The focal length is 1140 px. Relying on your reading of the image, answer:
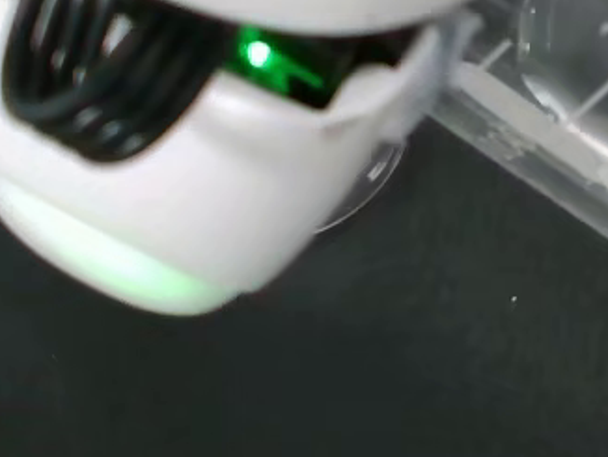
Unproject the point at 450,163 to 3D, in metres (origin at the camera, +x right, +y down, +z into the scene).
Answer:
(0.030, -0.014, 0.234)

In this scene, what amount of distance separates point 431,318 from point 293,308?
0.028 m

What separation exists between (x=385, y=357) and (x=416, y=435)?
0.66 inches

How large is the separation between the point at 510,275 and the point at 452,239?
0.55 inches

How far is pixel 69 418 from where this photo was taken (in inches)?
9.07

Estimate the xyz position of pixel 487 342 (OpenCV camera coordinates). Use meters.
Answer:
(0.035, 0.022, 0.217)

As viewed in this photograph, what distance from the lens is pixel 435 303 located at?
22.3cm

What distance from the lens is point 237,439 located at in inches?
8.70

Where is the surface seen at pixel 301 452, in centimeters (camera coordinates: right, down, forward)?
(0.0, 4.3, 21.7)

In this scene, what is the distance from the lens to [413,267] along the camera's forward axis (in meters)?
0.227

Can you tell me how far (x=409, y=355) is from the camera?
0.220m

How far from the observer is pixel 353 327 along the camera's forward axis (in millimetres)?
225

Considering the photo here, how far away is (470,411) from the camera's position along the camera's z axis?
0.698ft

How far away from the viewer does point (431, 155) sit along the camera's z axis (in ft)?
0.773

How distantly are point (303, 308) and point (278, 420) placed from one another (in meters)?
0.023

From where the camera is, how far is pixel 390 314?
0.224 m

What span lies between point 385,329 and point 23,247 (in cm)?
8.0

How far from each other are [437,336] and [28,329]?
84mm
